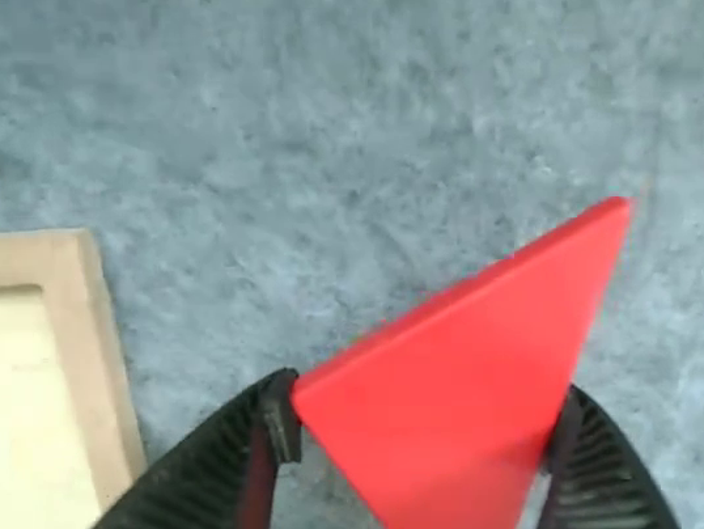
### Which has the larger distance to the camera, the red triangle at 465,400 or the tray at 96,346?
The tray.

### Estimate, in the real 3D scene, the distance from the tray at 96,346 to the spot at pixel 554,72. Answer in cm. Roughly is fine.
11cm.

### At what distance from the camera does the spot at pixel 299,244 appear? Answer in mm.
127mm.

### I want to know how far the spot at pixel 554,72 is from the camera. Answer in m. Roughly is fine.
0.11m.

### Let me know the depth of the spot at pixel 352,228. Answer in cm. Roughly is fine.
12cm.

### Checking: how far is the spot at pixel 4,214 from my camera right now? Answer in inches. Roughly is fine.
5in.

